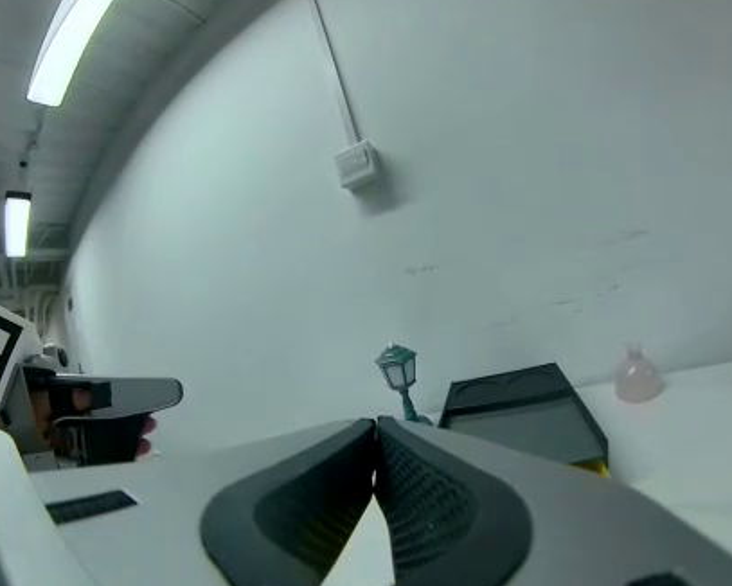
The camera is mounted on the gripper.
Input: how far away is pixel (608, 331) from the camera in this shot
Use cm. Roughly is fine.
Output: Looks like 41 cm.
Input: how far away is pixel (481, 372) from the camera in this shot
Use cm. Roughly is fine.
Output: Looks like 53 cm.
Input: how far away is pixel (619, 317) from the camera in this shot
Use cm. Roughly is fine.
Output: Looks like 40 cm.
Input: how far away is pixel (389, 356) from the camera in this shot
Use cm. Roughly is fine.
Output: Looks like 49 cm.
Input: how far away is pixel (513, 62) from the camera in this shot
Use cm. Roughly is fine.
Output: Looks like 44 cm.
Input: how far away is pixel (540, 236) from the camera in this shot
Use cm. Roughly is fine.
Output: Looks like 46 cm.
